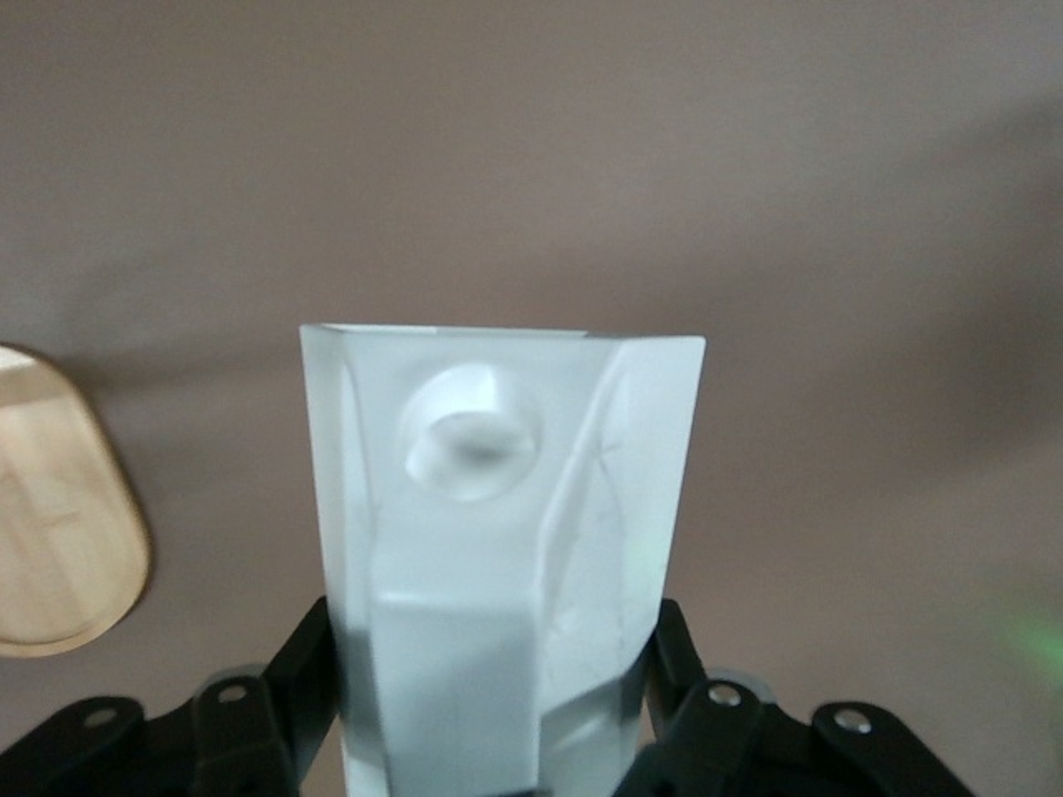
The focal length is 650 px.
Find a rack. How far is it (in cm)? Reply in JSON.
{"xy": [58, 517], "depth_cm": 43.3}
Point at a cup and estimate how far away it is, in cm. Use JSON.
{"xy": [499, 548], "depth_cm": 10.8}
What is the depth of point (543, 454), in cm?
11.2
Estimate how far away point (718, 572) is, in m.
0.589
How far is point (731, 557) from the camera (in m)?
0.590
